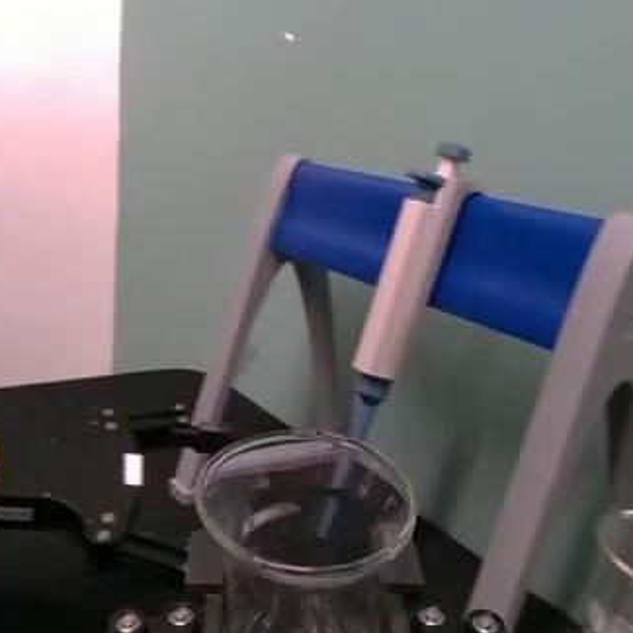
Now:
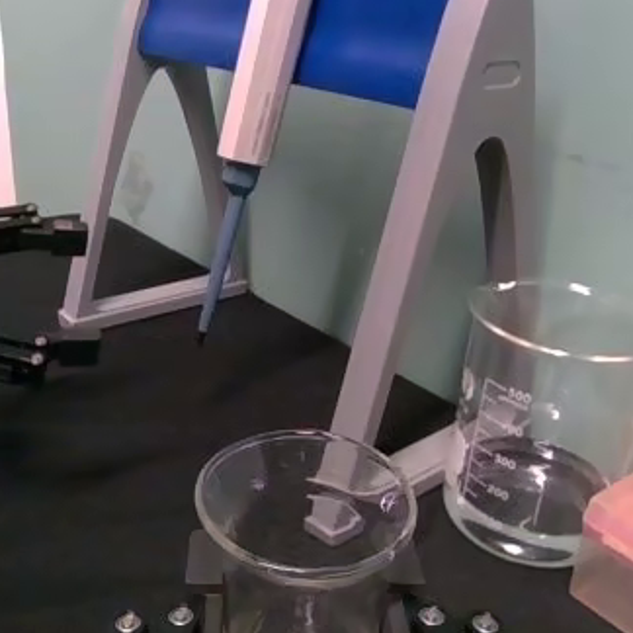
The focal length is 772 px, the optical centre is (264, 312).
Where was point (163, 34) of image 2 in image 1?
[296, 237]
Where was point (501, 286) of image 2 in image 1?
[624, 512]
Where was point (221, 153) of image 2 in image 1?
[358, 364]
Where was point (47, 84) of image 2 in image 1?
[159, 242]
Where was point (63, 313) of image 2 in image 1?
[175, 484]
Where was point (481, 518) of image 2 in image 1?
out of view
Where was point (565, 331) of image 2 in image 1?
out of view
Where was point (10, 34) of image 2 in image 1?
[128, 192]
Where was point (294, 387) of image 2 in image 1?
hidden
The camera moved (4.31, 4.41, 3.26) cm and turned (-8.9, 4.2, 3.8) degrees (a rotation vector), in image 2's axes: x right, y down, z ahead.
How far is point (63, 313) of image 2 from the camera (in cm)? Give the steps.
Same point in image 1: (175, 484)
Lens distortion: small
Corrected for the turn = (175, 484) rotated by (8.9, -4.2, -3.8) degrees = (127, 370)
Shift in x = 127 − 63 = 64 px
Pixels from centre = 127 − 264 = -137 px
Depth = (focal length × move right − pixels from centre × move ahead) / shift = (772 × 4.31 − (-137) × 3.26) / 64 = (3327.32 − (-446.62)) / 64 = 3773.94 / 64 = 59.0 cm
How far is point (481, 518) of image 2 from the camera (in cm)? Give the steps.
Same point in image 1: out of view, so can't triangulate
Depth ≈ 37.4 cm
